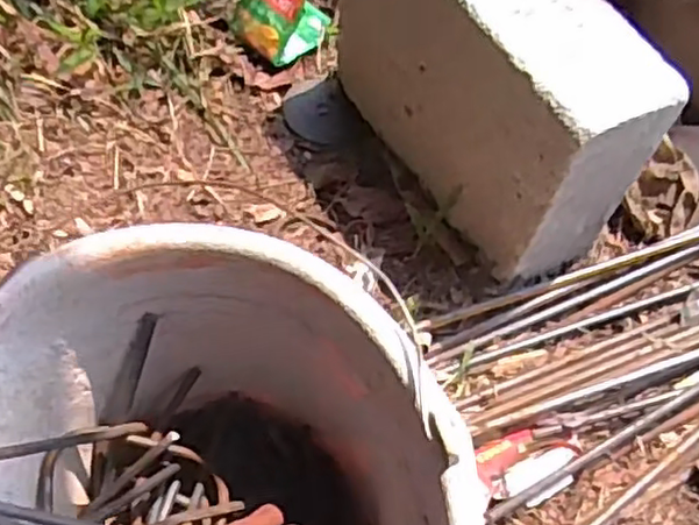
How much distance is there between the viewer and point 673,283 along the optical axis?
2.141 ft

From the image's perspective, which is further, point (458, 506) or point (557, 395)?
point (557, 395)

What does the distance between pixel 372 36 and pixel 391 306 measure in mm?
233

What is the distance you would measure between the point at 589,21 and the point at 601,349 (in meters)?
0.243

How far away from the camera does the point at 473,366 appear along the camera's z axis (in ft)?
1.956

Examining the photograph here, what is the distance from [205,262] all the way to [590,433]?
333 mm

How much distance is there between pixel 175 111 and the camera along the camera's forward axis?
0.733 meters

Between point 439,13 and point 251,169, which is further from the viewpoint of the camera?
point 251,169

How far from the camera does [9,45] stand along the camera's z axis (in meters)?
0.697

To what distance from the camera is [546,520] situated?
0.523 meters

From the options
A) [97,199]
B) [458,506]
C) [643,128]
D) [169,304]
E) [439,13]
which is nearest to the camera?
[458,506]

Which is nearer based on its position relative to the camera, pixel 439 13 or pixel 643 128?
pixel 643 128

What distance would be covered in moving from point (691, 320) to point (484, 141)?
0.730ft

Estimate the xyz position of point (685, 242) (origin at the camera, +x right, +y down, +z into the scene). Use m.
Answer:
(0.291, -0.015, 0.669)

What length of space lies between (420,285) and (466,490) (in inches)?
12.75

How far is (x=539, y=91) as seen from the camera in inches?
20.22

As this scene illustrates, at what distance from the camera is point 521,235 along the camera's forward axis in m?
0.588

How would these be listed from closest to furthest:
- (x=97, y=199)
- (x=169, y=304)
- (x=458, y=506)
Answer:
1. (x=458, y=506)
2. (x=169, y=304)
3. (x=97, y=199)

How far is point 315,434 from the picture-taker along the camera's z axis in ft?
1.662

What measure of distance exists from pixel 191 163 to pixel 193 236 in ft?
1.103

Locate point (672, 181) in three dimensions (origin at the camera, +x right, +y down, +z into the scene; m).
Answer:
(0.285, -0.069, 0.688)

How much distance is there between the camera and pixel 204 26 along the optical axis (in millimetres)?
783

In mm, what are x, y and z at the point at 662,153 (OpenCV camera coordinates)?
(280, -95, 702)
